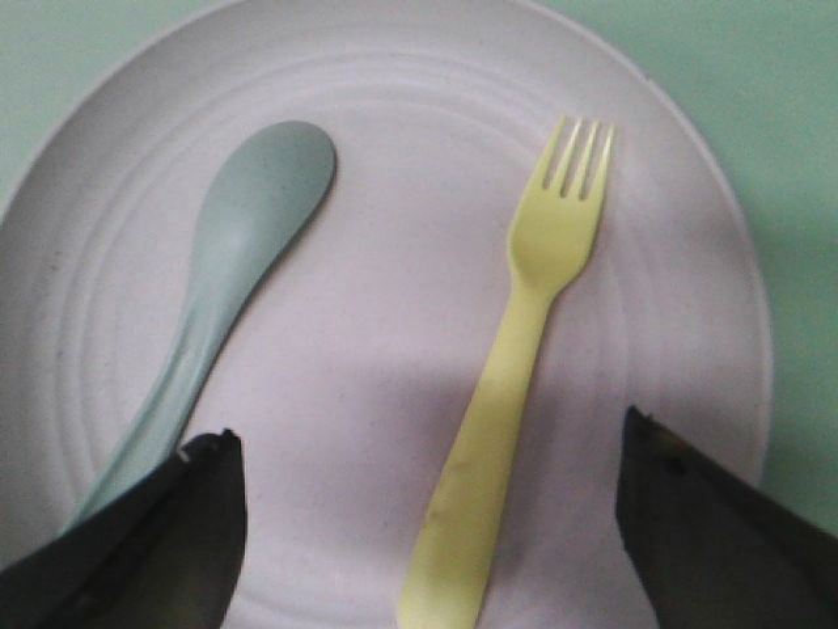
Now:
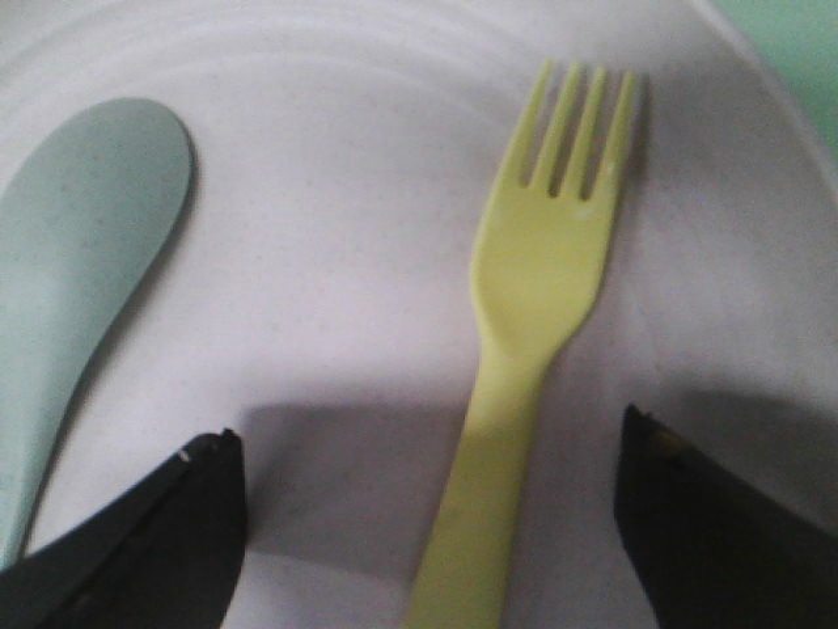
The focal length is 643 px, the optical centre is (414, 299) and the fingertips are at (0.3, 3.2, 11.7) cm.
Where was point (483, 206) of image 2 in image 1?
[519, 198]
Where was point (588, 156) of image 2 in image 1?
[585, 174]
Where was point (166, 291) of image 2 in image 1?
[310, 240]
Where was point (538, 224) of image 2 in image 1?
[553, 212]
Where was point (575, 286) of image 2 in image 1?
[575, 248]
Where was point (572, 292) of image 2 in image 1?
[571, 253]
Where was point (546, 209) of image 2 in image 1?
[558, 203]
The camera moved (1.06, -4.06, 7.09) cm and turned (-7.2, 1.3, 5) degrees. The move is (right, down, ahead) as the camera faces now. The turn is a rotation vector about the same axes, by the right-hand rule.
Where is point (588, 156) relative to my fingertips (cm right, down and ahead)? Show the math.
In image 1: (585, 174)
Lens distortion: small
Without the rotation = (585, 174) rotated by (7.2, -1.3, -5) degrees = (560, 74)
Shift in y = 74 − 156 = -82 px
Pixels from centre = 74 − 299 = -225 px
Depth = (focal length × move down − pixels from centre × move ahead) / shift = (643 × (-4.06) − (-225) × 7.09) / (-82) = (-2610.58 − (-1595.25)) / (-82) = -1015.33 / (-82) = 12.4 cm
Right of the camera = (x − centre x) × depth / focal length = (588 − 414) × 12.4 / 643 = 3.4 cm
Down from the camera = (y − centre y) × depth / focal length = (156 − 299) × 12.4 / 643 = -2.8 cm
From the fingertips = (right, down, depth) − fingertips = (3.4, -2.8, 12.4) − (0.3, 3.2, 11.7) = (3.1, -6.0, 0.7) cm
Is that point where the fingertips would close? no
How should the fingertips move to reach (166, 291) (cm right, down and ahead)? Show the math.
In image 1: (310, 240)
Lens distortion: small
Without the rotation = (310, 240) rotated by (7.2, -1.3, -5) degrees = (284, 167)
Shift in y = 167 − 291 = -124 px
Pixels from centre = 167 − 299 = -132 px
Depth = (focal length × move down − pixels from centre × move ahead) / shift = (643 × (-4.06) − (-132) × 7.09) / (-124) = (-2610.58 − (-935.88)) / (-124) = -1674.7 / (-124) = 13.5 cm
Right of the camera = (x − centre x) × depth / focal length = (166 − 414) × 13.5 / 643 = -5.2 cm
Down from the camera = (y − centre y) × depth / focal length = (291 − 299) × 13.5 / 643 = -0.2 cm
From the fingertips = (right, down, depth) − fingertips = (-5.2, -0.2, 13.5) − (0.3, 3.2, 11.7) = (-5.5, -3.4, 1.8) cm
Is that point where the fingertips would close? no
